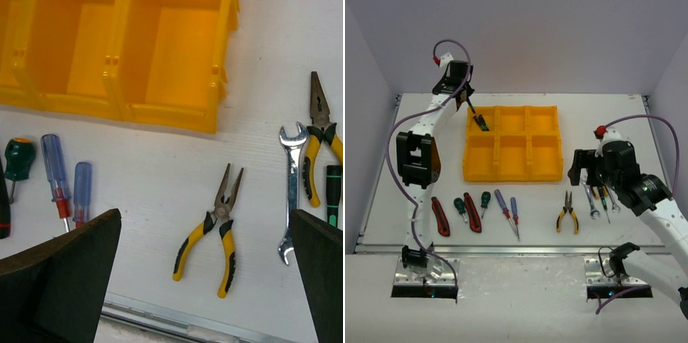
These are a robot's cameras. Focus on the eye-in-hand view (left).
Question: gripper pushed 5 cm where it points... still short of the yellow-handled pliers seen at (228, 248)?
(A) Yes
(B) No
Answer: A

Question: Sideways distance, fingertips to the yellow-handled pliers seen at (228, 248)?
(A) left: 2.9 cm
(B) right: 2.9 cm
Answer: B

